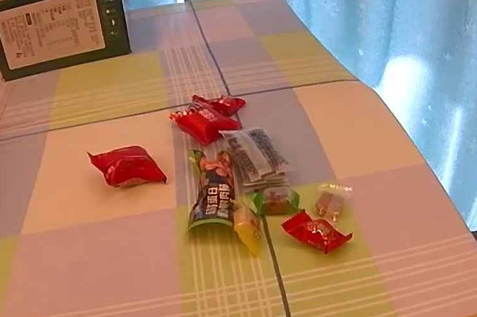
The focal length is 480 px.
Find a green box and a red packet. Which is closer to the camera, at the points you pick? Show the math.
Green box: at (67, 20), depth ~ 63.3 cm
Red packet: at (322, 235), depth ~ 36.1 cm
Depths: 36.1 < 63.3
Closer: red packet
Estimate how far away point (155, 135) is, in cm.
51.6
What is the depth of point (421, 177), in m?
0.426
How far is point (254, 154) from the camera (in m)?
0.440
